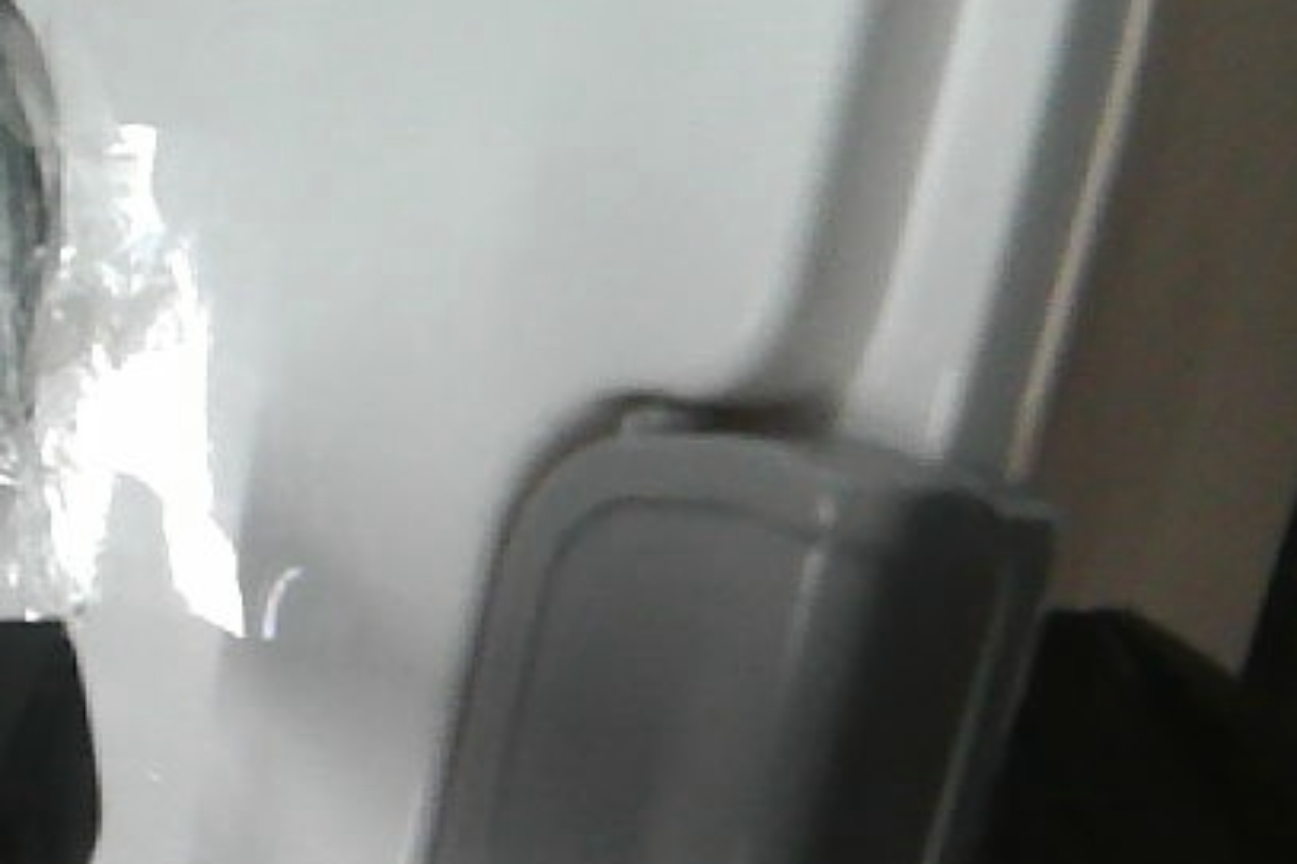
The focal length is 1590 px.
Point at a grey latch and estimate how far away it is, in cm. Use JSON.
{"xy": [724, 769], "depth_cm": 9.6}
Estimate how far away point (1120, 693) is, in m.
0.093
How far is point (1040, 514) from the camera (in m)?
0.098
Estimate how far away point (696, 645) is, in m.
0.098
